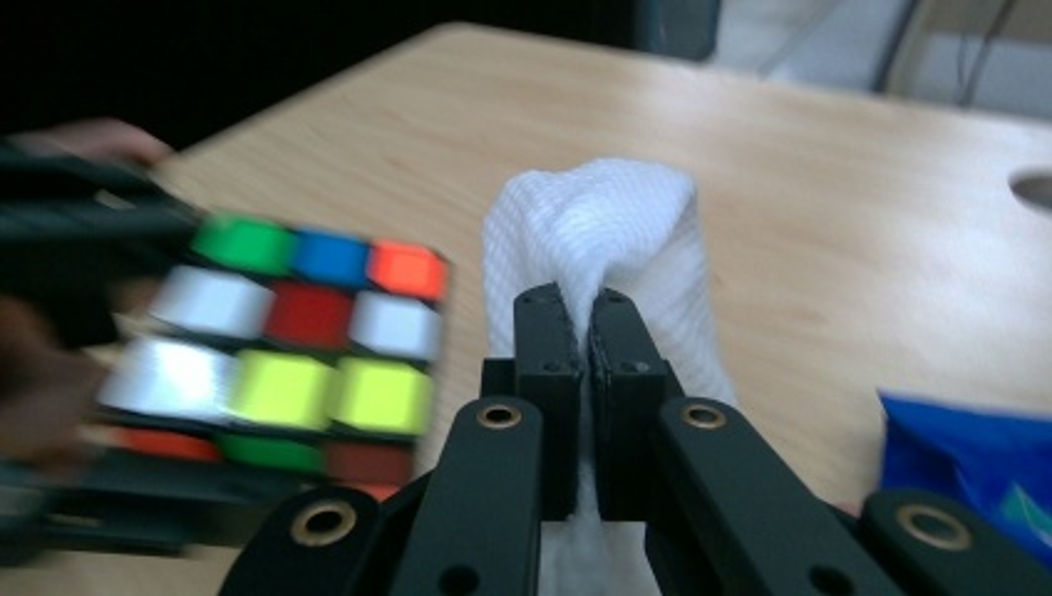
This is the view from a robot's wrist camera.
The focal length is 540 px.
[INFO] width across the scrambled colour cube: 5.5 cm.
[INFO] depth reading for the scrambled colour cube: 10.6 cm.
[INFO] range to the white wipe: 11.5 cm.
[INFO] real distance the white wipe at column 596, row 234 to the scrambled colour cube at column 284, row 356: 6.8 cm.
